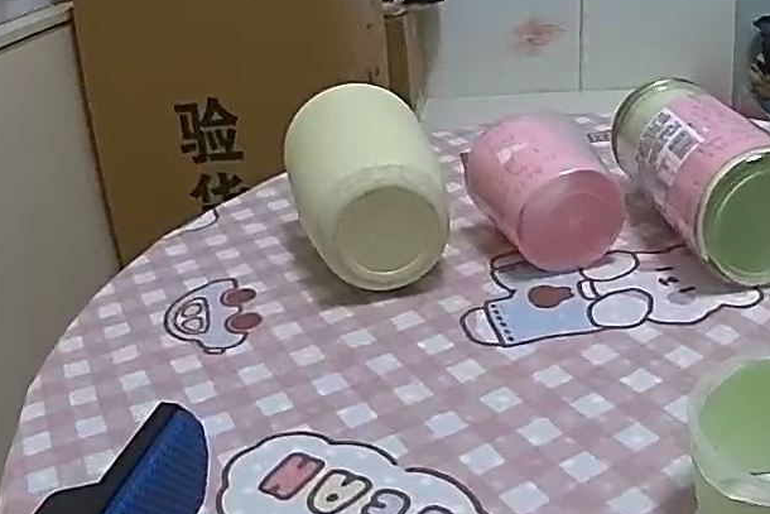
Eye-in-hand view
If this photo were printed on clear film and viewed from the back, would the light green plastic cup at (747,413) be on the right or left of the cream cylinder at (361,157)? left
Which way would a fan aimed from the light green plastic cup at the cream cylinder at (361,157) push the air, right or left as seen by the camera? left
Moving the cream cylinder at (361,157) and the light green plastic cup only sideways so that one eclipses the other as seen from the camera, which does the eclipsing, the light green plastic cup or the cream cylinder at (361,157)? the light green plastic cup
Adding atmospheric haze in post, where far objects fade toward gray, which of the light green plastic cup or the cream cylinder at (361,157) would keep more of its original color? the light green plastic cup
